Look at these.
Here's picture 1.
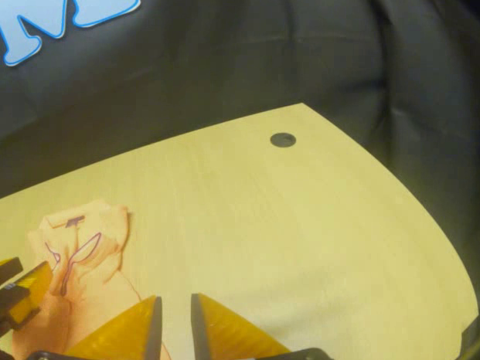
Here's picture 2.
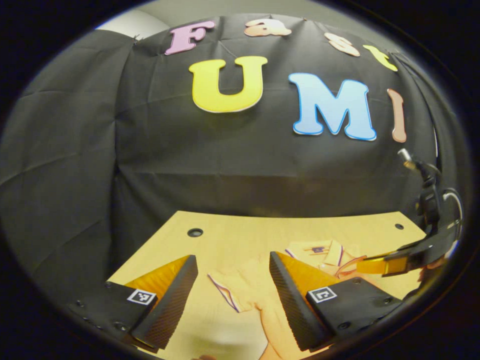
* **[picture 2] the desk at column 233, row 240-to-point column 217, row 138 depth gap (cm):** 18
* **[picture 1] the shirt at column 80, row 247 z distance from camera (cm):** 30
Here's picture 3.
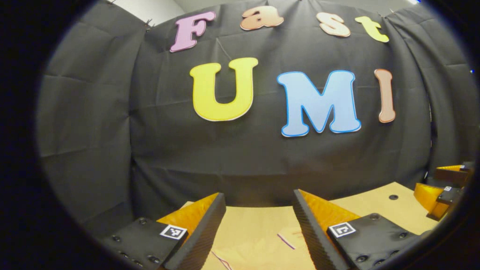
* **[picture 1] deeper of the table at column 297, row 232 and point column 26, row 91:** point column 26, row 91
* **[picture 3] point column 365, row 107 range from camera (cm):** 57
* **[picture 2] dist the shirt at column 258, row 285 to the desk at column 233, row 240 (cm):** 22
